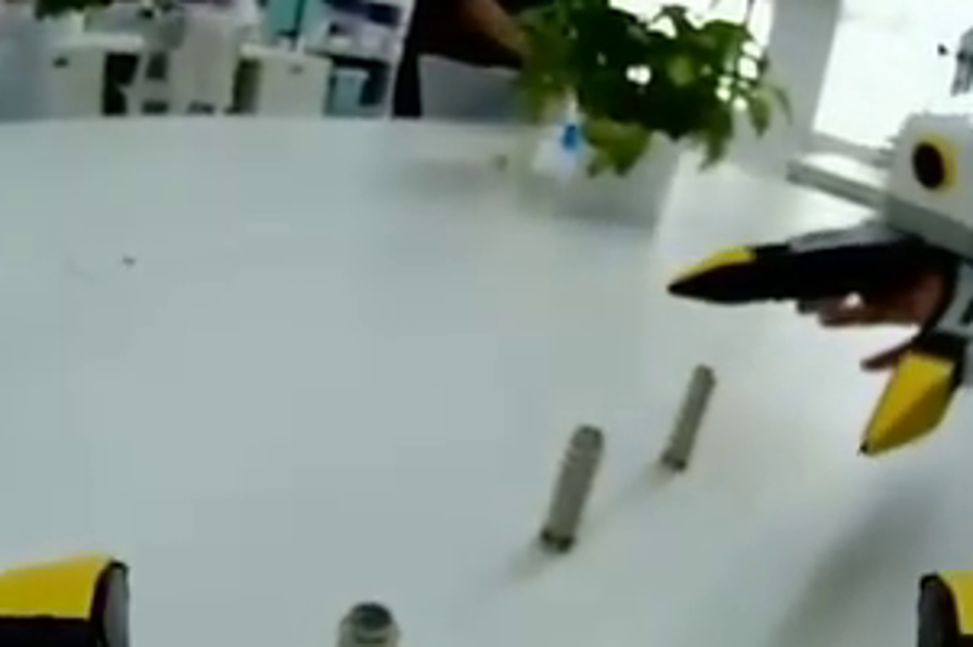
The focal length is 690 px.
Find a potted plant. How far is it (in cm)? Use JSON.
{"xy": [625, 79], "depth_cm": 87.1}
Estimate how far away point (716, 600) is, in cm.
25.7
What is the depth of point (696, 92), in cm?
84.0
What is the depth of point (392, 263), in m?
0.577
